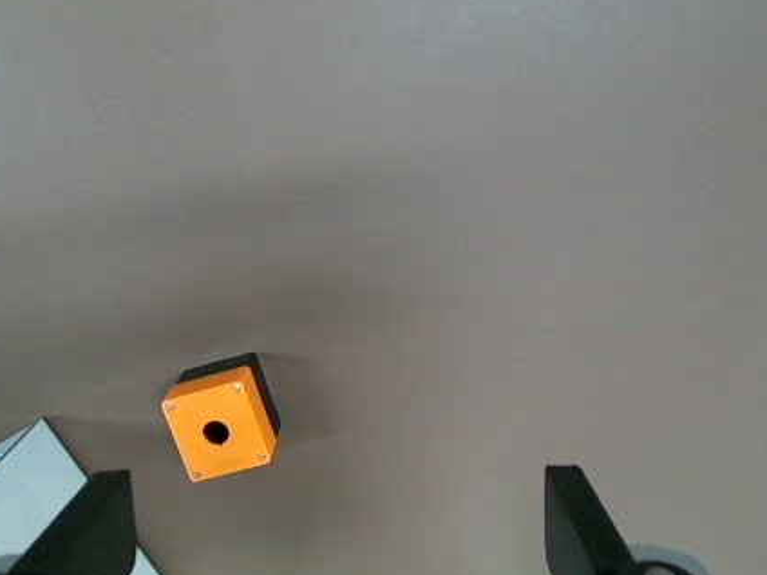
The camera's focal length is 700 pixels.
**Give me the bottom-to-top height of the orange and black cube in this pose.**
6.2 centimeters

